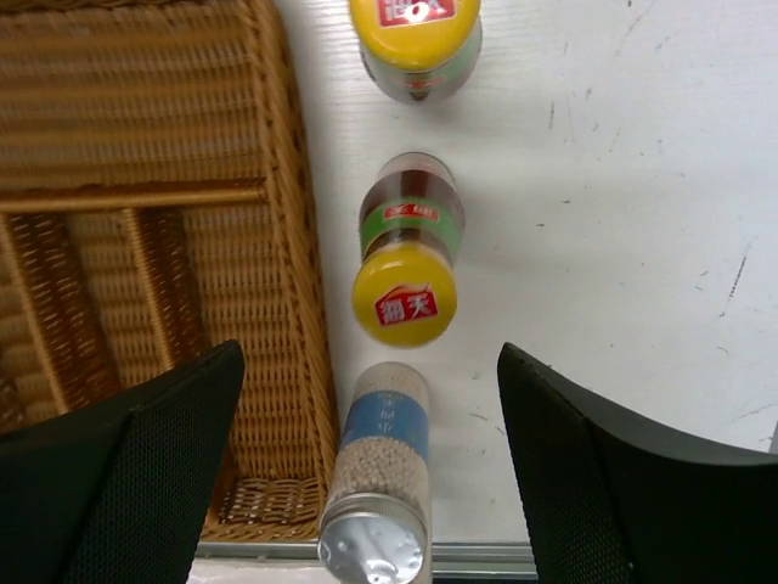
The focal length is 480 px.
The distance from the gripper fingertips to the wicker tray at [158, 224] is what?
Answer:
22.0 cm.
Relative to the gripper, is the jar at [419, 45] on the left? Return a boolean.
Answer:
False
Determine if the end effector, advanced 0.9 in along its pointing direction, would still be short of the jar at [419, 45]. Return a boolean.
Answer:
True
